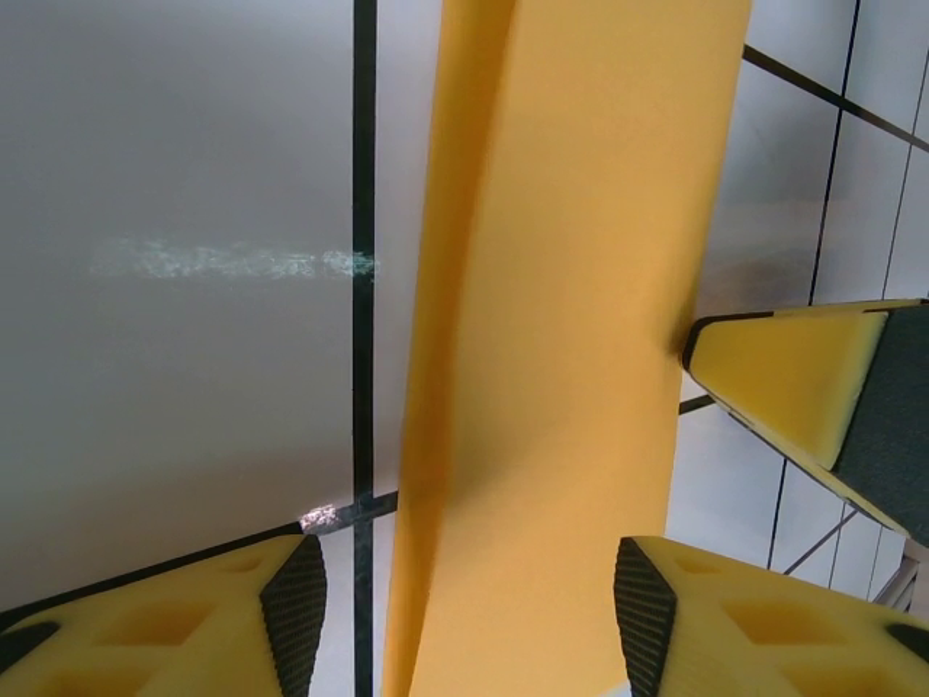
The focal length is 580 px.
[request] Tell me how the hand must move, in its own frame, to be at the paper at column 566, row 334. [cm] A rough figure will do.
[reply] right: 2, then up: 2, then forward: 4
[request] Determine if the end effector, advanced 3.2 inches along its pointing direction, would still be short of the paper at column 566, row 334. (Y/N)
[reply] N.
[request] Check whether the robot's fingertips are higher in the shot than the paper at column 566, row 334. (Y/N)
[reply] N.
